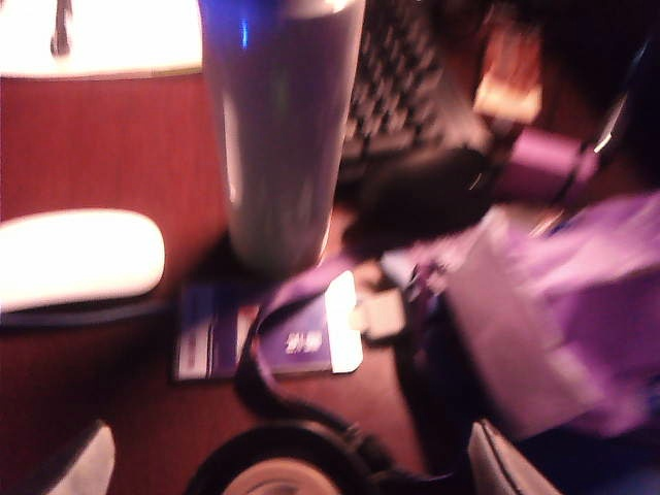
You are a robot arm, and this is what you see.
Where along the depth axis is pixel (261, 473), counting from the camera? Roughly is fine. That's 14 centimetres.
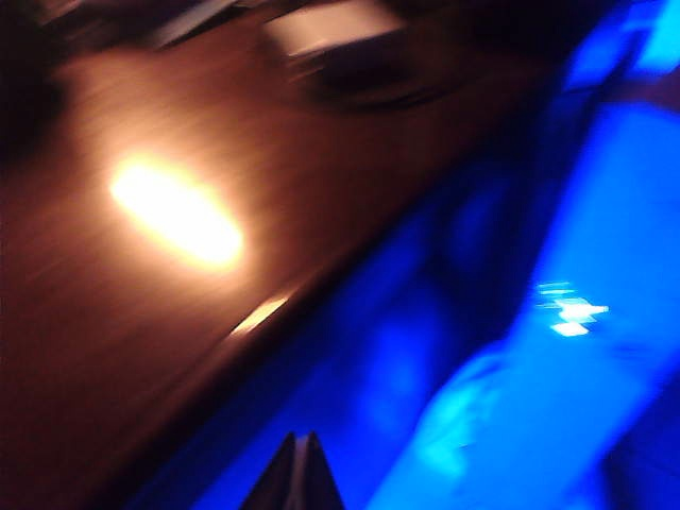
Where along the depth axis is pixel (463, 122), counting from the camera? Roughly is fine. That's 35 centimetres.
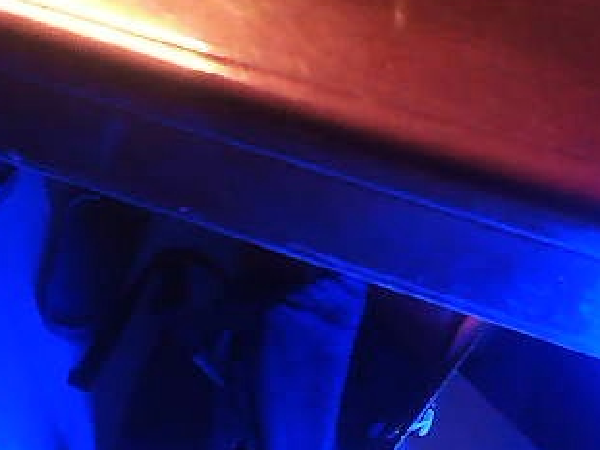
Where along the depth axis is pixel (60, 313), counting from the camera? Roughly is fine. That's 112 centimetres.
